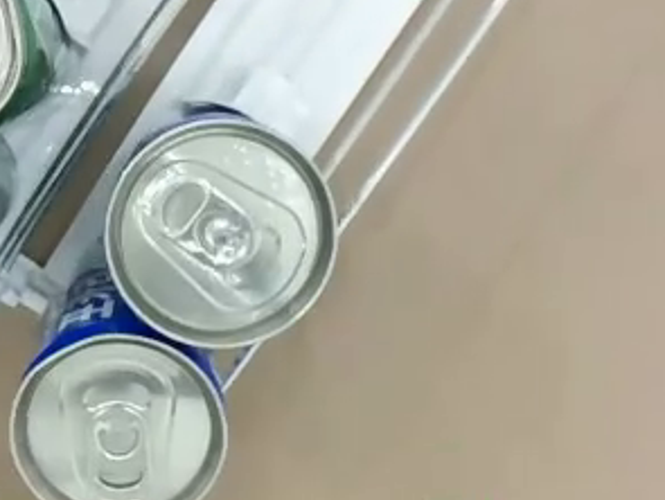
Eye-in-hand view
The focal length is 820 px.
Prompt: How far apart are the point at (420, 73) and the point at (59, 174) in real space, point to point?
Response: 0.146 m.

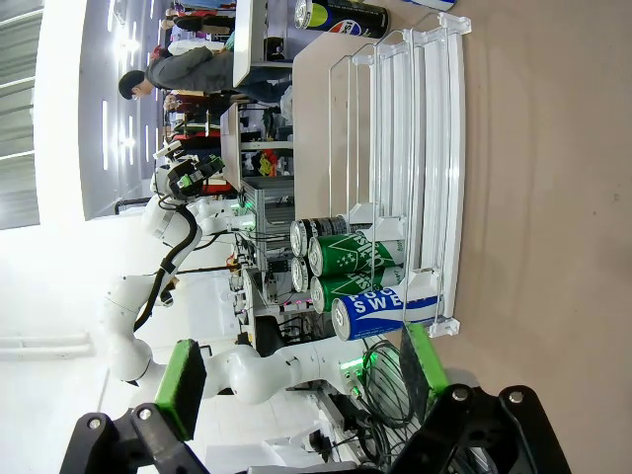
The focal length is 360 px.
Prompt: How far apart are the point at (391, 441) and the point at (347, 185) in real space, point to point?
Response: 0.697 m.

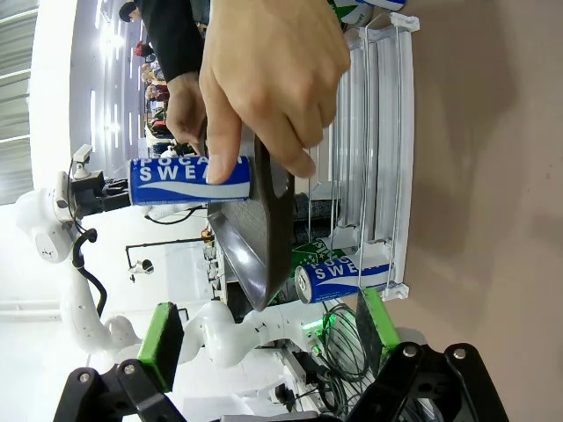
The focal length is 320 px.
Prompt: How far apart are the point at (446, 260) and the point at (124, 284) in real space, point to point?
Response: 4.190 m.

